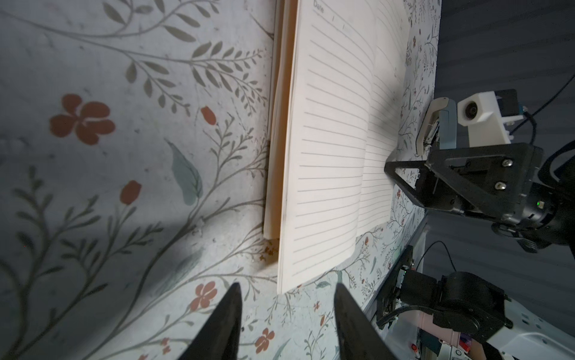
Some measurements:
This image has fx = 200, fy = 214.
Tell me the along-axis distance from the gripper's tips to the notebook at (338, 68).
10 cm.
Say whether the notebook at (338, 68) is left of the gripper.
No.
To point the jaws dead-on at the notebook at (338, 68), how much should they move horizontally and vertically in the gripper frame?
Right by 4 cm and up by 9 cm.
